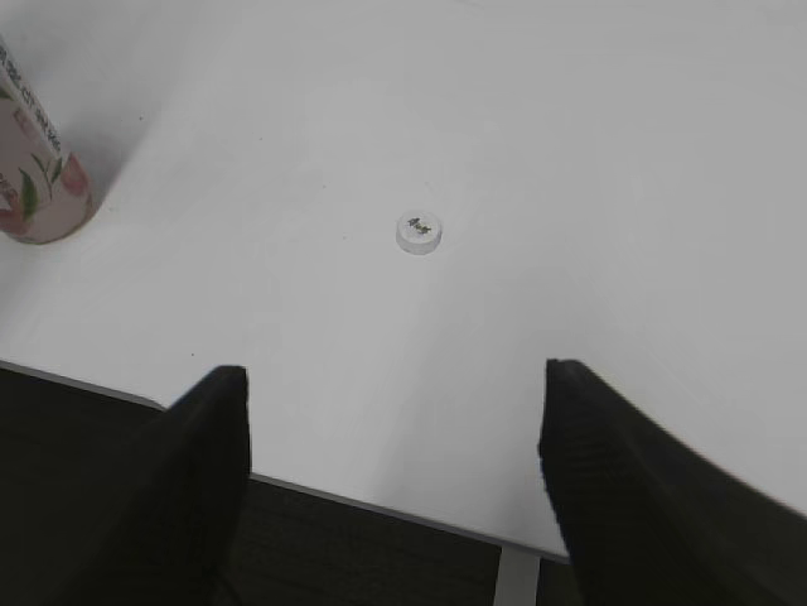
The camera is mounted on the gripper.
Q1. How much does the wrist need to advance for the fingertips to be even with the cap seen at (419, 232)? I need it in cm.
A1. 30.1 cm

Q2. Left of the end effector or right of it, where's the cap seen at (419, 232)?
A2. right

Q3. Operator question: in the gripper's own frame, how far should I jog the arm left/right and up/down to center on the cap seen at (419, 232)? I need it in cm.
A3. right 1.8 cm / down 7.4 cm

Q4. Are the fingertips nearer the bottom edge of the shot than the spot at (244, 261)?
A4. yes

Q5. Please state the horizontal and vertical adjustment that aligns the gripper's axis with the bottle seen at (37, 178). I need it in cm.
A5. left 21.3 cm / down 2.7 cm

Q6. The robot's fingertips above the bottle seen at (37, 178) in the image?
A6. no

